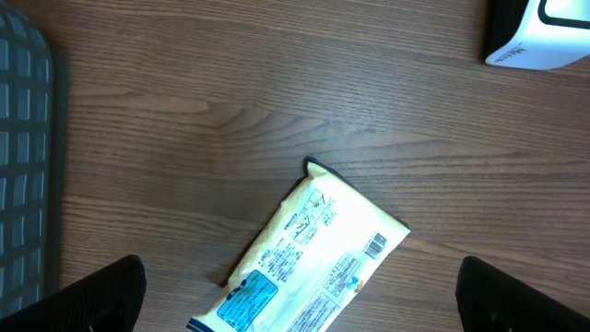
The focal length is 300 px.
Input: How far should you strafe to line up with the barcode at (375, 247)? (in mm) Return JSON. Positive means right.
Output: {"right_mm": 83}
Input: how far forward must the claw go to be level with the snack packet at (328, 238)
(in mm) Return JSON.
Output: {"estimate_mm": 182}
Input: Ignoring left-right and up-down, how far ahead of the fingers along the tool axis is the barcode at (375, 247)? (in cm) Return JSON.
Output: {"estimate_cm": 17.1}
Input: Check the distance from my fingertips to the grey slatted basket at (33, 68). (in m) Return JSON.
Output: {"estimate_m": 0.300}
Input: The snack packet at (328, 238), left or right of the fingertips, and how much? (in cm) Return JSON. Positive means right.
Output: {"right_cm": 3.5}
